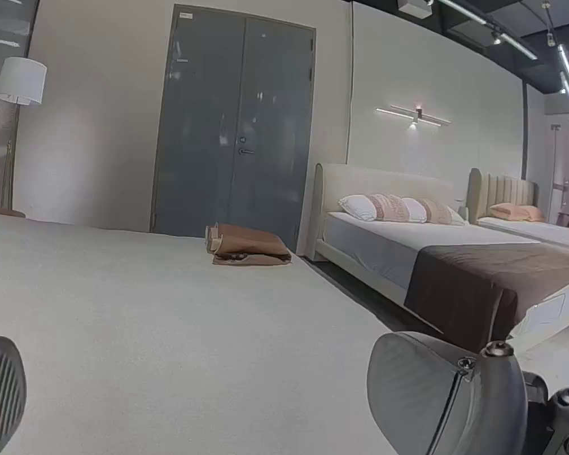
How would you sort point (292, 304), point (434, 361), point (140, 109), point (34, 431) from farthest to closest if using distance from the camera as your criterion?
point (140, 109) > point (292, 304) > point (34, 431) > point (434, 361)

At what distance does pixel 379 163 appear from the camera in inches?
134.22

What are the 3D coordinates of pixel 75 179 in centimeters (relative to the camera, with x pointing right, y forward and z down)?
(-183.4, 240.0, -39.7)

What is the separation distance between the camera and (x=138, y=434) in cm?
30.9

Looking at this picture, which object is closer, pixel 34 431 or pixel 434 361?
pixel 434 361

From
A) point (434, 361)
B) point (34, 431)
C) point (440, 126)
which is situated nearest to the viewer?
point (434, 361)

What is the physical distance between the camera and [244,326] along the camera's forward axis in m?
0.645

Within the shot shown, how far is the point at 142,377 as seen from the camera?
1.359ft

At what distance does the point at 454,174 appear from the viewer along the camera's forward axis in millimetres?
3817

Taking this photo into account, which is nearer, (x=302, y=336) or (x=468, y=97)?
(x=302, y=336)

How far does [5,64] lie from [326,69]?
2896mm

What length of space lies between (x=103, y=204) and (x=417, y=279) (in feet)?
8.356

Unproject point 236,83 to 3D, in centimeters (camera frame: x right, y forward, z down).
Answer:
(-40.3, 274.9, -132.6)

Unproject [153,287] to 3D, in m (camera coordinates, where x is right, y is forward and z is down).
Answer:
(-0.314, 0.737, 0.155)

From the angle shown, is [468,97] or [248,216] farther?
[468,97]

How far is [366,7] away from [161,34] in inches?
90.59

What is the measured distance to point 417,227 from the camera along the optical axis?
2.610 metres

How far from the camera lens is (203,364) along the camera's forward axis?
48.7cm

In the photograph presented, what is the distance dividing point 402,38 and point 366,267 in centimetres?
273.4

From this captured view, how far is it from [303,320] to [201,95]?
252.1 cm

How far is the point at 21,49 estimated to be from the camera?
6.071 ft

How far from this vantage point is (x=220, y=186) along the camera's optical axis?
9.516 feet

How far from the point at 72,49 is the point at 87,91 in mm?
461
